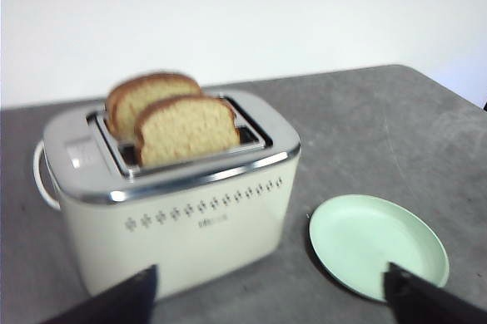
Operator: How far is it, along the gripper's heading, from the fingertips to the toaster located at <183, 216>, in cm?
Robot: Looks like 22.0 cm.
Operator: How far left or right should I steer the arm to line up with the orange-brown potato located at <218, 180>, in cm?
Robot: I can't find the orange-brown potato in this picture.
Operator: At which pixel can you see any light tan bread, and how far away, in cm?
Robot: <186, 130>, 36.0 cm
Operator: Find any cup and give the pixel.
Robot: I don't see the cup anywhere in the frame.
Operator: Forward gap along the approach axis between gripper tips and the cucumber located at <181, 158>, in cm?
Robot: This photo doesn't show any cucumber.
